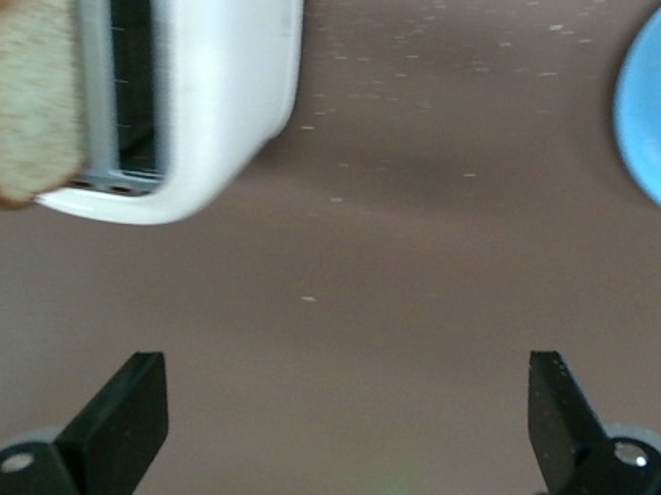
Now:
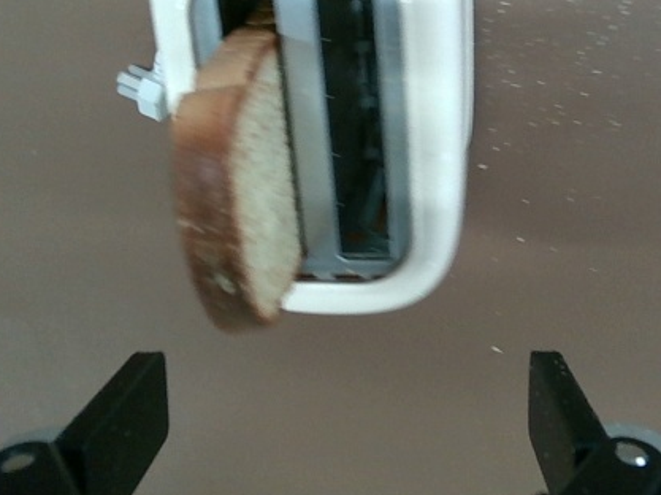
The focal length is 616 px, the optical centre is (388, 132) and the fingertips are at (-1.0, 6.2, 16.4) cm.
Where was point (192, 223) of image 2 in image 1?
out of view
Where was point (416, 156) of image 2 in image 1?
[177, 88]
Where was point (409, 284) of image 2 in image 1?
[172, 203]
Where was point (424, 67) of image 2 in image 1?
[189, 14]
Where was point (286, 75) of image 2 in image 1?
[77, 3]
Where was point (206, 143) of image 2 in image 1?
out of view
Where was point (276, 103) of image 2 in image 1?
[60, 25]
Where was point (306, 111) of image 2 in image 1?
[92, 38]
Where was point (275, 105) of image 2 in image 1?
[57, 26]
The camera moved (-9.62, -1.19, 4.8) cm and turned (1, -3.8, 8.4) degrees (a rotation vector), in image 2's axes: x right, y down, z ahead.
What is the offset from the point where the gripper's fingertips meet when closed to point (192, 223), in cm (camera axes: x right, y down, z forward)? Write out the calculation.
Match in image 1: out of view, so can't triangulate
Depth ≈ 19.5 cm
Right of the camera = (x - centre x) · depth / focal length = (192 - 388) · 19.5 / 616 = -6.2 cm
Down from the camera = (y - centre y) · depth / focal length = (223 - 132) · 19.5 / 616 = 2.9 cm
Offset = (right, down, depth) - fingertips = (-6.2, 2.9, 19.5) - (-1.0, 6.2, 16.4) = (-5.2, -3.3, 3.1) cm
Would closing now pinch that exact spot? no
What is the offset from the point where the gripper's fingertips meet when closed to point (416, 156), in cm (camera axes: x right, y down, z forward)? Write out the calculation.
Match in image 1: (177, 88)
Lens distortion: small
With the camera's turn undone = (177, 88) rotated by (-1, 3.8, -8.4) degrees = (218, 127)
Parallax in x = 218 - 416 = -198 px
Pixels from centre = 218 - 388 = -170 px
Depth = (focal length · move right - pixels from centre · move ahead) / parallax = (616 · (-9.62) - (-170) · 4.8) / (-198) = (-5925.92 - (-816)) / (-198) = -5109.92 / (-198) = 25.8 cm
Right of the camera = (x - centre x) · depth / focal length = (416 - 388) · 25.8 / 616 = 1.2 cm
Down from the camera = (y - centre y) · depth / focal length = (156 - 132) · 25.8 / 616 = 1.0 cm
Offset = (right, down, depth) - fingertips = (1.2, 1.0, 25.8) - (-1.0, 6.2, 16.4) = (2.2, -5.2, 9.4) cm
Would closing now pinch that exact spot? no
